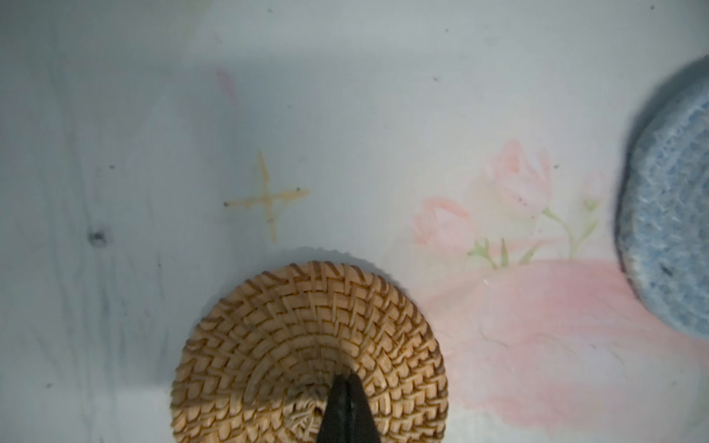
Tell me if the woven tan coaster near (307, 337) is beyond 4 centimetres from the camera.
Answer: yes
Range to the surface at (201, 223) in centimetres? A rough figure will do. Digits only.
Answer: 9
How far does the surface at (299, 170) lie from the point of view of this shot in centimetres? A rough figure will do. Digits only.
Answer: 9
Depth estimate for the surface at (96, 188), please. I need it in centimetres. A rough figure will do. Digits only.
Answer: 9
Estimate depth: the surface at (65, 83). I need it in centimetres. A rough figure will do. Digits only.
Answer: 8
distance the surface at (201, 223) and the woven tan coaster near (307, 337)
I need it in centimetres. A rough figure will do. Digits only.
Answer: 5
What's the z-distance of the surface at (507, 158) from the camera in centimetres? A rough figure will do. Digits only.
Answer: 10
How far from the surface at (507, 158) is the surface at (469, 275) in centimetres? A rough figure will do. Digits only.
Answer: 5
